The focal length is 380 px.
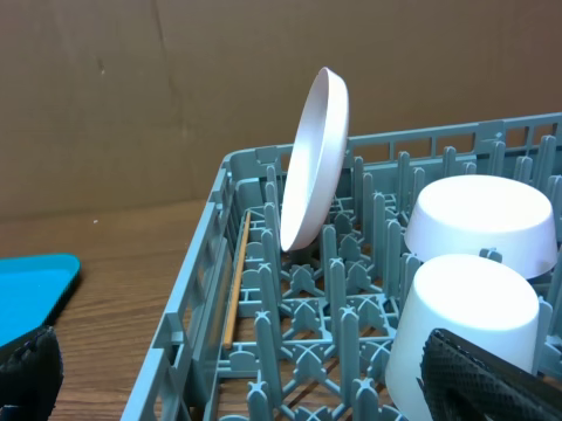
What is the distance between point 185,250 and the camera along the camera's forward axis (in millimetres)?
494

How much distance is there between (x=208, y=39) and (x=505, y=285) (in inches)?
18.81

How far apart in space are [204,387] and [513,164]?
1.494 feet

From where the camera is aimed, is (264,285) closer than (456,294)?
No

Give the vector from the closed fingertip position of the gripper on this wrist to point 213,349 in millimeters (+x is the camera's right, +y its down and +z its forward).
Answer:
(-42, 74, 198)

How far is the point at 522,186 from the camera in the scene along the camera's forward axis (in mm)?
351

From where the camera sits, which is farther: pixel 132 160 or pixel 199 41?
pixel 132 160

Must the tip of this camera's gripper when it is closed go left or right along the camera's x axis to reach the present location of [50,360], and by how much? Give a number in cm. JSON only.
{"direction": "left", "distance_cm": 4.4}

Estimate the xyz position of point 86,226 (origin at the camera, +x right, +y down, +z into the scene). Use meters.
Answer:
(-0.320, 0.026, 0.593)

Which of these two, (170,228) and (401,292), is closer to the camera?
(401,292)

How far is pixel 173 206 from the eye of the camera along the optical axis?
623 mm

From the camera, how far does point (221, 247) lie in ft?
1.23

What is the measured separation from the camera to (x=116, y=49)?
1.720ft

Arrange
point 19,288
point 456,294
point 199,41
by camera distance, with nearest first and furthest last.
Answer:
point 456,294 → point 19,288 → point 199,41

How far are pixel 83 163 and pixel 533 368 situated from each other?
623 millimetres

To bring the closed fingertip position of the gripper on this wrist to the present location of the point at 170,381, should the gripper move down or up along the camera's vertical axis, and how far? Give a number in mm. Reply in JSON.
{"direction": "down", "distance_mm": 62}

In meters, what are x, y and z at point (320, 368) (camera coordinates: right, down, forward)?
(0.028, 0.114, 0.278)

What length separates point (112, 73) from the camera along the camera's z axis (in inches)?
21.19

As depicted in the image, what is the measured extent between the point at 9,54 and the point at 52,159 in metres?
0.17

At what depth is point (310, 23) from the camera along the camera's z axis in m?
0.53

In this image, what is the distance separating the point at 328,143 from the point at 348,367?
0.16 metres

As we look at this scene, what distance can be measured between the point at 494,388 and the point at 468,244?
26.0 centimetres

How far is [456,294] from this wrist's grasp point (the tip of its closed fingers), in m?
0.15

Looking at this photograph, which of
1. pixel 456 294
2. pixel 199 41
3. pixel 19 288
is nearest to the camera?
pixel 456 294

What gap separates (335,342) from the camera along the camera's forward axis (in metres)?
0.30

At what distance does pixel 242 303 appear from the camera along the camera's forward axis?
0.36 metres

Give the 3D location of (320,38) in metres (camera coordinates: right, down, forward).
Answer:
(0.053, -0.240, 0.534)
